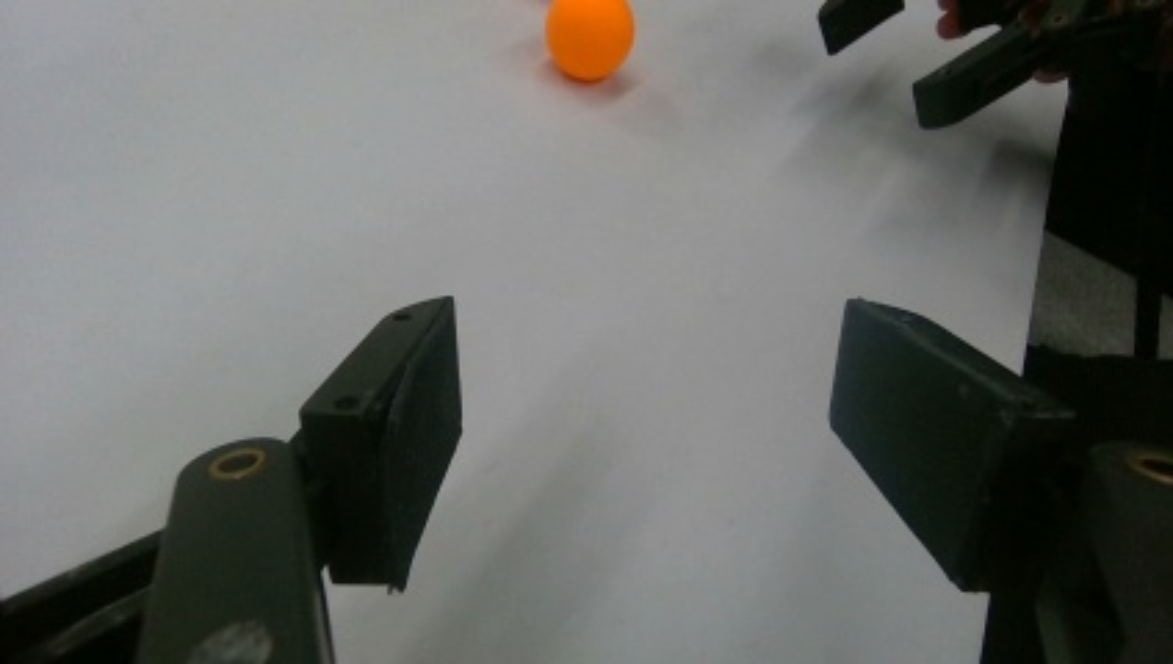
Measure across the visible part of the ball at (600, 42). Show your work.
Real span ≈ 3.9 cm
Edge pixels: (546, 42), (634, 42)
Apparent span = 634 − 546 = 88 px
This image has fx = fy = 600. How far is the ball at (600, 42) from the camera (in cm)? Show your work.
Distance from the camera = focal length × real span ÷ apparent span = 600 × 3.9 ÷ 88 = 26.6 cm
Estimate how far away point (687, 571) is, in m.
0.153
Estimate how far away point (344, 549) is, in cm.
7.3
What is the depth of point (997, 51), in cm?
21.4
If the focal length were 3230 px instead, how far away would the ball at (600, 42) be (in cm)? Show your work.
Distance from the camera = focal length × real span ÷ apparent span = 3230 × 3.9 ÷ 88 = 143.1 cm
